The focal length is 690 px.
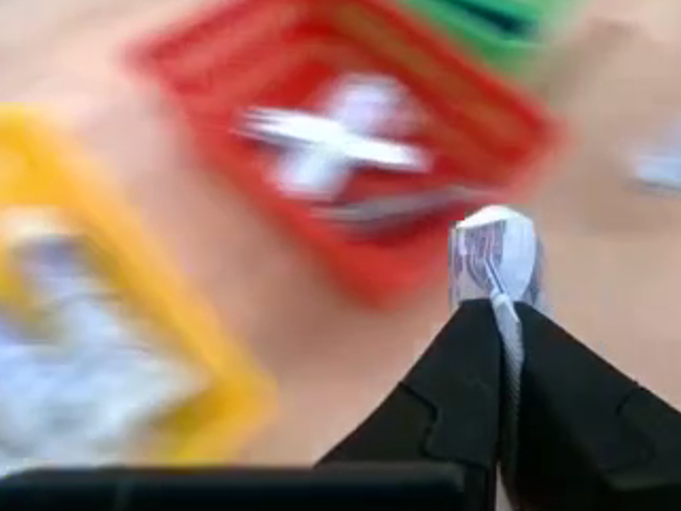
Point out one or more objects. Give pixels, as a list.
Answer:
- small white tube (493,255)

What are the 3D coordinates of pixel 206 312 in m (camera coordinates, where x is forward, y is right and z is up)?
(0.294, -0.053, -0.023)

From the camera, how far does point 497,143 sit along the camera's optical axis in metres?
0.311

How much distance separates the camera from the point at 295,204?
0.262 meters

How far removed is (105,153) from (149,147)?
0.019 metres

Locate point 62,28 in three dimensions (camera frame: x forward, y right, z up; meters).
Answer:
(0.363, -0.139, 0.115)

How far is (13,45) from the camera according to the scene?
13.92 inches

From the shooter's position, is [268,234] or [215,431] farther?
[268,234]

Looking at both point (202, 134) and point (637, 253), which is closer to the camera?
point (202, 134)

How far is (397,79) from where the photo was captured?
0.333m

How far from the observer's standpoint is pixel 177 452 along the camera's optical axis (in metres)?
0.256

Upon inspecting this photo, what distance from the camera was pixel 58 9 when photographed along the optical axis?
1.210 feet

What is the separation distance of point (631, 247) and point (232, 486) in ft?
1.089

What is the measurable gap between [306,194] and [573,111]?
0.170 metres

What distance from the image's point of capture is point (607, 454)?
0.059 meters

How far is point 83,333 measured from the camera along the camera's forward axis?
10.11 inches

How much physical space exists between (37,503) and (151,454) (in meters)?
0.231
